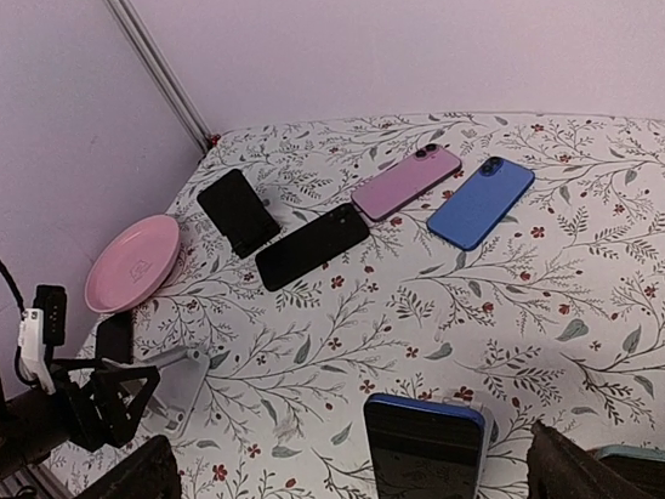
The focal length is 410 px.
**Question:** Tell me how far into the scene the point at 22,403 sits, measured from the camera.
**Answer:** 0.262 m

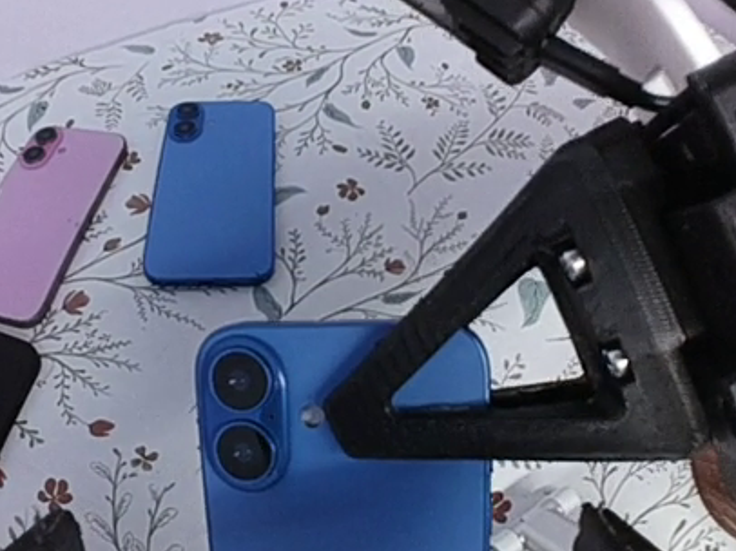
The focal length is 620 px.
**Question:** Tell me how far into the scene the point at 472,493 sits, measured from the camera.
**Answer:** 0.139 m

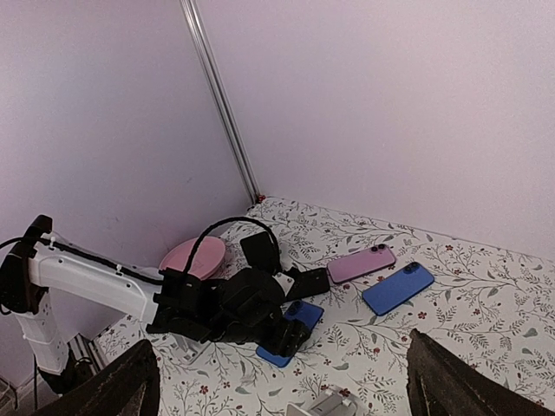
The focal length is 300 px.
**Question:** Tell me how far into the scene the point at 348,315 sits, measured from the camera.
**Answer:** 0.532 m

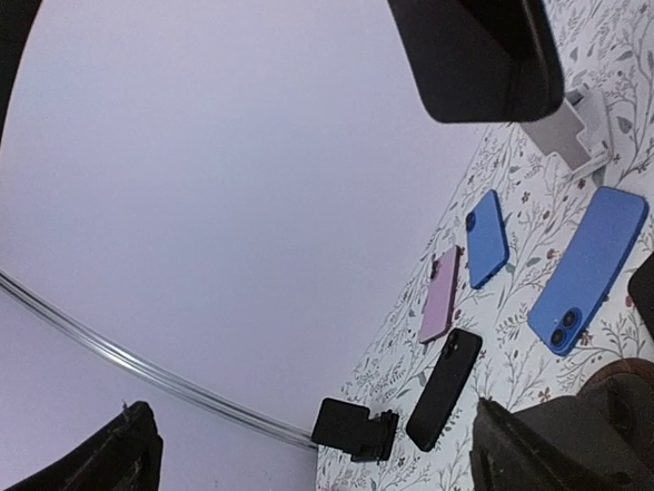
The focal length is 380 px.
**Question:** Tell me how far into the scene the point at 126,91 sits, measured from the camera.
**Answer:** 0.614 m

